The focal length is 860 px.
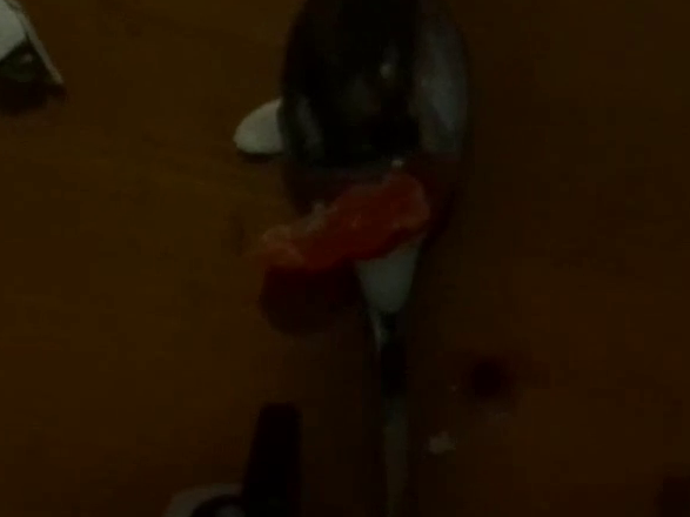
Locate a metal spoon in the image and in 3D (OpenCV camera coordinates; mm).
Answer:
[375, 64], at (5, -30, 136)

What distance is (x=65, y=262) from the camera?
0.168 meters

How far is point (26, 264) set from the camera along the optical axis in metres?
0.168

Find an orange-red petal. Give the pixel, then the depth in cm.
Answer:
[350, 227], 15.0 cm

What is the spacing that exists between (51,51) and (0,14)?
0.011 m

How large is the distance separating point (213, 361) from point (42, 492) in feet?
0.155

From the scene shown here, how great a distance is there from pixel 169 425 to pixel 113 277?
0.033m

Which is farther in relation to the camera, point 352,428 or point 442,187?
point 352,428

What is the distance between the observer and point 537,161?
0.163 m

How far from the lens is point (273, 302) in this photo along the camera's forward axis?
0.555 ft

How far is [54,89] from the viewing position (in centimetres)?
16.1

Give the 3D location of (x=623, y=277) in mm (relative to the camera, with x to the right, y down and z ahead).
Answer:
(54, 4, 168)

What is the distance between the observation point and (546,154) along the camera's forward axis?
16.3 cm

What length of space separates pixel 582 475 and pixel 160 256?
0.318 feet

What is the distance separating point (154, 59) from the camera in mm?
160

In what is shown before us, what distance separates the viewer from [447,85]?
14.2 centimetres

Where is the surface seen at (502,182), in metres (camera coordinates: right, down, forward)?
(0.030, -0.014, 0.164)
